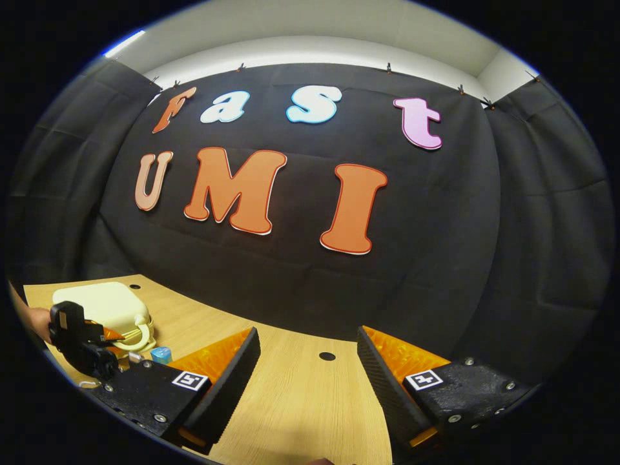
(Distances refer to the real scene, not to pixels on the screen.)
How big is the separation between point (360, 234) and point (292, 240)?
207 mm

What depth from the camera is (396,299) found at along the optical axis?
60.6cm

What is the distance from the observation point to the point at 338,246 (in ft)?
2.036

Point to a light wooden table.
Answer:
[304, 413]

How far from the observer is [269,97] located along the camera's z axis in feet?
2.129

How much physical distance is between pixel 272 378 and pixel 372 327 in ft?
1.290

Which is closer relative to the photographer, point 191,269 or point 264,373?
point 264,373

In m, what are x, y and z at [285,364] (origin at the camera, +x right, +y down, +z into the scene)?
(-0.067, 0.413, 0.464)

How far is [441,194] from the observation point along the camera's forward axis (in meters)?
0.571

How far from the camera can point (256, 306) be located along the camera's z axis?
2.249 ft

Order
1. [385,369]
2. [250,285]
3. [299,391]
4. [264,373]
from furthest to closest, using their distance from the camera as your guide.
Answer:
[250,285], [264,373], [299,391], [385,369]

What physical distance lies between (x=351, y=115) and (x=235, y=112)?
1.488 ft

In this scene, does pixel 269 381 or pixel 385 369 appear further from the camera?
pixel 269 381

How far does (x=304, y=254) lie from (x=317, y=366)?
1.279 feet

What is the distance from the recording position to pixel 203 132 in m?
0.684

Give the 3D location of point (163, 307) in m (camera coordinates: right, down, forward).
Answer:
(-0.548, 0.312, 0.582)

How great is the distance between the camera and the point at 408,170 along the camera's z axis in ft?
1.920

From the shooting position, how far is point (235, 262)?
0.672 metres

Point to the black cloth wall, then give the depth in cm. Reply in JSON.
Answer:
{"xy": [472, 258], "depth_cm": 55.4}
